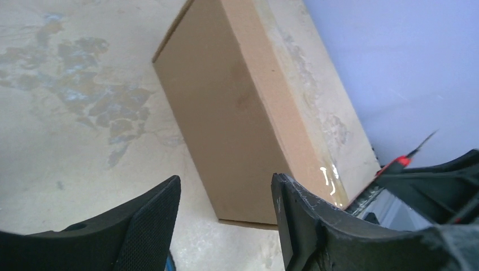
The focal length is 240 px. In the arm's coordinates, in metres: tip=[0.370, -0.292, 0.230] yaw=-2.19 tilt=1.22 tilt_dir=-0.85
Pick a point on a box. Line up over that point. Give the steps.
Box: at (220, 69)
Going straight down, the gripper lands at: (149, 197)
Gap right in the image ≈ 0.023 m
Gap up in the image ≈ 0.118 m
Image right, in the arm's axes = (cos(yaw), sin(yaw)) = (cos(-2.19), sin(-2.19)) = (-0.580, -0.814)
Image up, in the arm's axes = (-sin(yaw), cos(yaw)) = (0.814, -0.580)
Move = gap right · image right + gap up · image up = 0.023 · (-0.580, -0.814) + 0.118 · (0.814, -0.580) = (0.083, -0.087) m
Goal = tip + move = (0.370, -0.292) + (0.083, -0.087) = (0.453, -0.379) m
Distance to move = √(0.083² + (-0.087)²) = 0.120 m
Lined up to begin with (within 0.02 m)? 0.120 ≥ 0.02, so no
